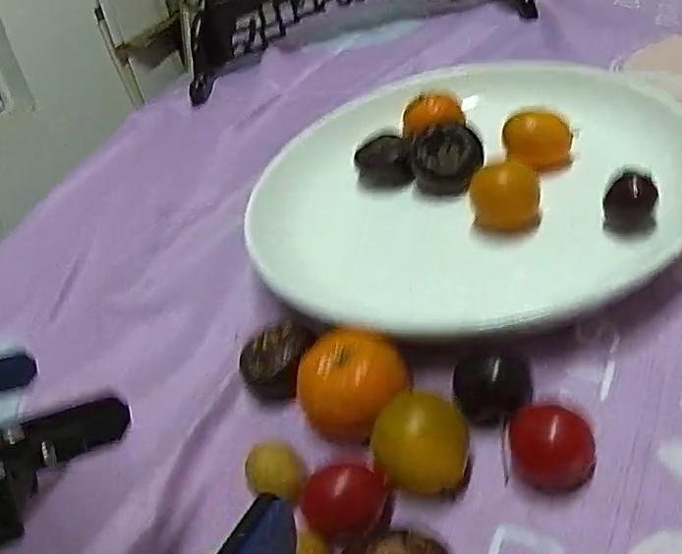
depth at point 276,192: 36.1 cm
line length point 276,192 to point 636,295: 21.3 cm
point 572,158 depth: 33.6 cm
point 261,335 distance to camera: 27.9 cm
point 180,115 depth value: 64.5 cm
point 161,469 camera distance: 26.0 cm
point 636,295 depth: 25.0 cm
